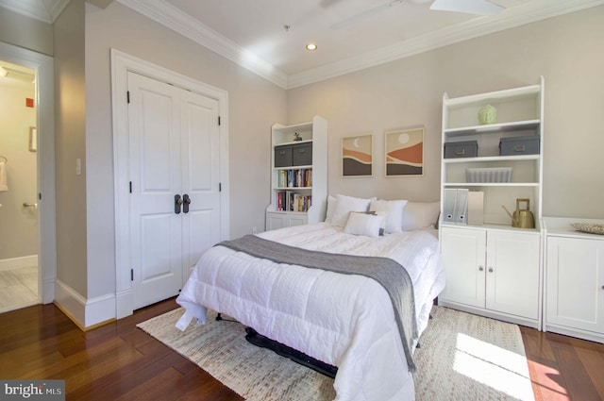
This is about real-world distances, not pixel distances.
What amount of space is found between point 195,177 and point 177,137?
0.45m

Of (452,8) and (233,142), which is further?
(233,142)

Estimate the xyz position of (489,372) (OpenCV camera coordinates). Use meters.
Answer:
(1.16, 1.06, 1.62)

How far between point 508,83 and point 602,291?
6.37 feet

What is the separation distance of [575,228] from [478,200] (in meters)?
0.71

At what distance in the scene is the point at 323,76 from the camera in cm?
376

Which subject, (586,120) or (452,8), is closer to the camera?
(452,8)

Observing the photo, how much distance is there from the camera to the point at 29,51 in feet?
7.90

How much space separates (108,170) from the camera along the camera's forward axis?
7.27 ft

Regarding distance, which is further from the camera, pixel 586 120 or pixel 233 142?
pixel 233 142

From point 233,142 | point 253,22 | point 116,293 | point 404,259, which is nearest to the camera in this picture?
point 404,259

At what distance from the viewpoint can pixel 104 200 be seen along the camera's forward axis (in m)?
2.20

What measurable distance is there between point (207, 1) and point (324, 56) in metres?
1.53

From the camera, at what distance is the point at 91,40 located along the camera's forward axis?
209cm

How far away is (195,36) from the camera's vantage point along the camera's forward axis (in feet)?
9.21

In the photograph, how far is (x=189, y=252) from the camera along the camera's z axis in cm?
286

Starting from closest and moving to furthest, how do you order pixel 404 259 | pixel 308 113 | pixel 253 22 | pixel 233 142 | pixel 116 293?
1. pixel 404 259
2. pixel 116 293
3. pixel 253 22
4. pixel 233 142
5. pixel 308 113

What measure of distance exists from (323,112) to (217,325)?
3011 mm

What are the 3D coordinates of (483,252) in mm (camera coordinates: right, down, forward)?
(1616, 462, 2340)

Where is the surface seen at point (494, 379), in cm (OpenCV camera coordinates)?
(114, 106, 156)

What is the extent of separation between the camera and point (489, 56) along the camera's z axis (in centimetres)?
268

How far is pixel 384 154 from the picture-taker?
331 cm

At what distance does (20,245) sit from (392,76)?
5543 millimetres
